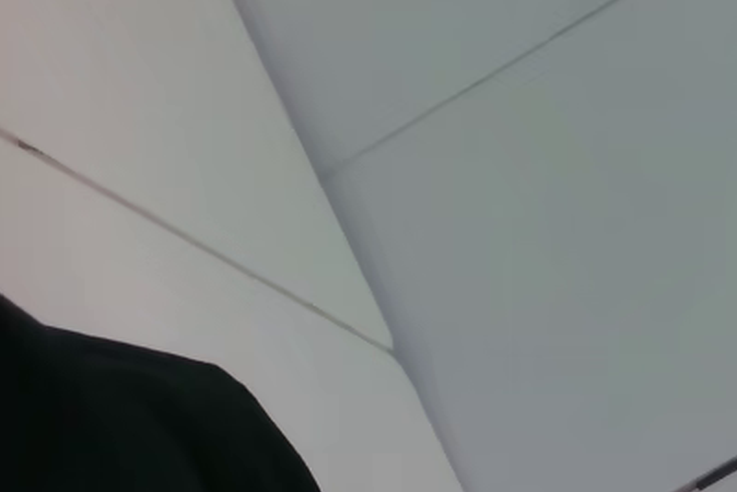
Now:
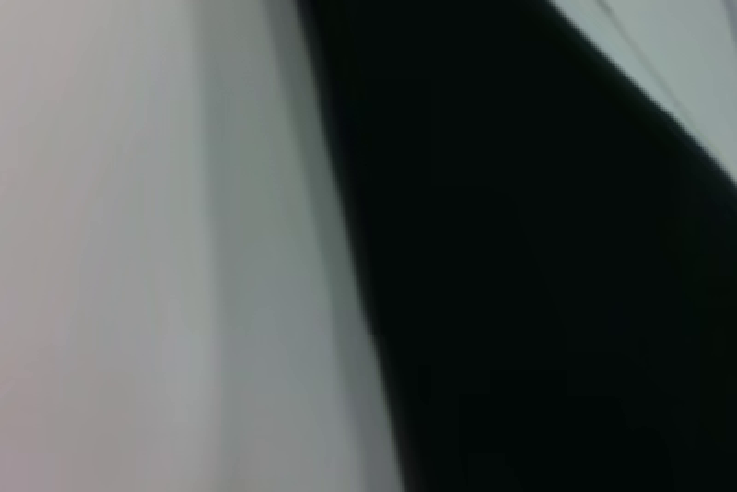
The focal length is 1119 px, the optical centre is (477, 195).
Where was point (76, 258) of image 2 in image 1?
out of view
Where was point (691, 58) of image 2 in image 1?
[205, 152]
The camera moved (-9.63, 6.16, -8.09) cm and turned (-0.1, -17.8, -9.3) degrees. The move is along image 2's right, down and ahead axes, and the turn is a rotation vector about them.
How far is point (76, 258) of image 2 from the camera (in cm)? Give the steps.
Same point in image 1: out of view, so can't triangulate
Depth by eye ~ 16.4 cm
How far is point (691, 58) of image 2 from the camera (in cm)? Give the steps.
Same point in image 1: (205, 152)
Lens distortion: small
Without the rotation = (205, 152) rotated by (0.1, 17.8, 9.3) degrees = (567, 137)
Shift in x = 567 - 691 = -124 px
Pixels from centre = 567 - 477 = 90 px
Depth = (focal length * move right - pixels from centre * move ahead) / shift = (1119 * (-9.63) - 90 * (-8.09)) / (-124) = (-10775.97 - (-728.1)) / (-124) = -10047.87 / (-124) = 81.0 cm
